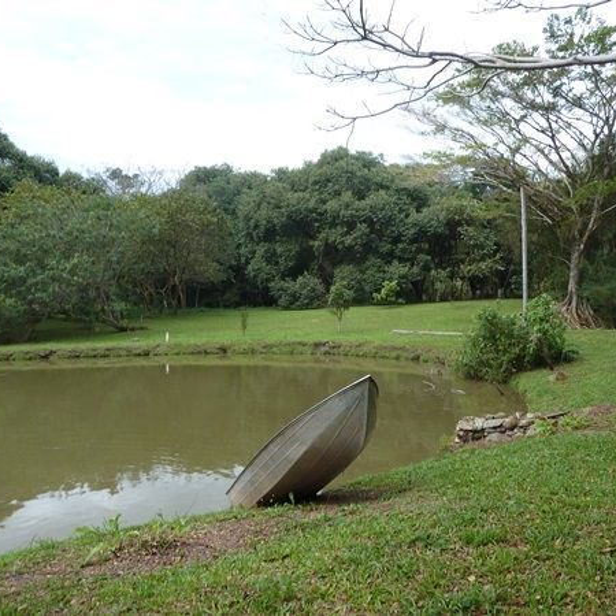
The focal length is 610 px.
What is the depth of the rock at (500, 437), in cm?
827.7
